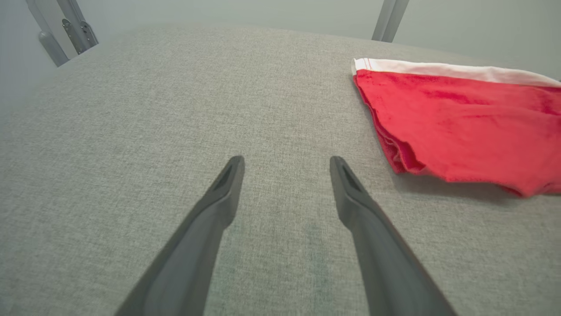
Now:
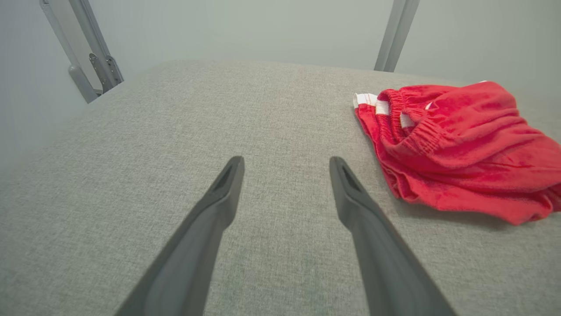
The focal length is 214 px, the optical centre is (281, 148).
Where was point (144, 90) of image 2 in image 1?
[116, 53]
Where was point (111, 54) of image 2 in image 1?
[85, 19]
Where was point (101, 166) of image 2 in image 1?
[61, 136]
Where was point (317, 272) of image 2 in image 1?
[304, 253]
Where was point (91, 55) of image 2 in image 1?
[64, 21]
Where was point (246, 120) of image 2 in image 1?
[229, 86]
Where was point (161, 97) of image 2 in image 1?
[134, 61]
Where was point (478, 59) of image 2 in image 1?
[477, 34]
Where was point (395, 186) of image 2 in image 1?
[395, 158]
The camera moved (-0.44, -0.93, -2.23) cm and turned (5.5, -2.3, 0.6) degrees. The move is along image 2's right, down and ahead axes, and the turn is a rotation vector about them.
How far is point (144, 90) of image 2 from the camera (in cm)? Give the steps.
In image 1: (116, 53)
Lens distortion: too large to triangulate
Depth by eye ≈ 32.1 cm
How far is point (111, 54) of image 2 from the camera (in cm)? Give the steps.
In image 1: (85, 19)
Lens distortion: too large to triangulate
Depth by eye ≈ 80.4 cm
